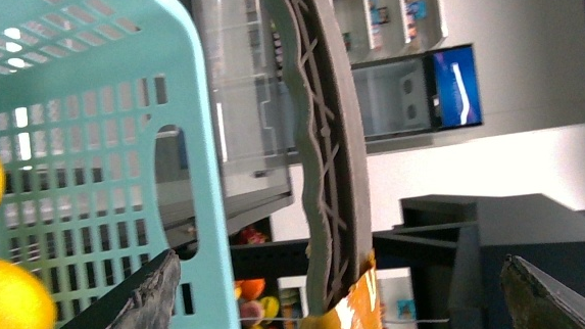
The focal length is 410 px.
Tell me how much farther the gripper must advance to line up with the turquoise basket seen at (102, 85). I need it in inches.
9.8 inches

which way to nudge the arm for the turquoise basket seen at (102, 85), left or right
left

